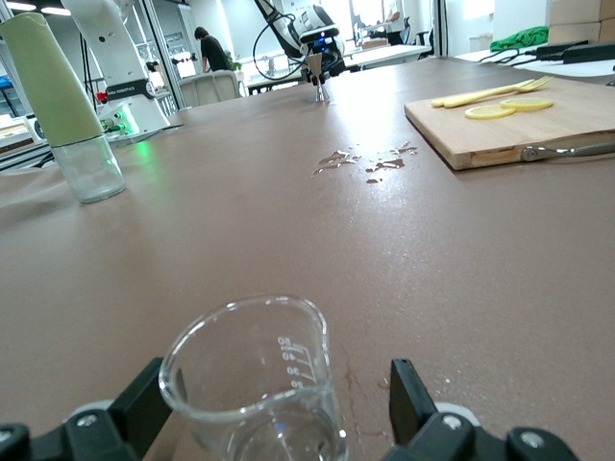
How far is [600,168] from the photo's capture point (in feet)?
0.995

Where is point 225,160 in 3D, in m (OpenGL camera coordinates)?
(-0.137, 0.116, -0.600)

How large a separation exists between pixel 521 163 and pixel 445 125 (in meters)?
0.133

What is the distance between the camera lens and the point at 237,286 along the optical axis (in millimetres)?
250

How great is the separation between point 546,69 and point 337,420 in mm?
935

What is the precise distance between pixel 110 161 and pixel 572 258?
563 mm

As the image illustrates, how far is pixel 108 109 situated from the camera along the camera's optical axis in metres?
1.035

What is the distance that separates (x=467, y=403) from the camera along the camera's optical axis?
0.141 meters

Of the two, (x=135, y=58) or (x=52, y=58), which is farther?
(x=135, y=58)

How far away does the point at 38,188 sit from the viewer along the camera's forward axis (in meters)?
0.681

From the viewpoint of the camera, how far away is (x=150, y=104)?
1052 mm

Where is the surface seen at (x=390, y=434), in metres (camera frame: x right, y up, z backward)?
(0.030, -0.075, -0.136)

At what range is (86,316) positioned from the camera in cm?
25.2

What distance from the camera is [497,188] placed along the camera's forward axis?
308mm

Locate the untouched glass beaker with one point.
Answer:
(255,379)

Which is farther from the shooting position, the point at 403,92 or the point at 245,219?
the point at 403,92

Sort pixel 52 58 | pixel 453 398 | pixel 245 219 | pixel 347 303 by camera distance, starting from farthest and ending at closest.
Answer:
pixel 52 58
pixel 245 219
pixel 347 303
pixel 453 398

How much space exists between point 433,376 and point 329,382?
0.044 meters
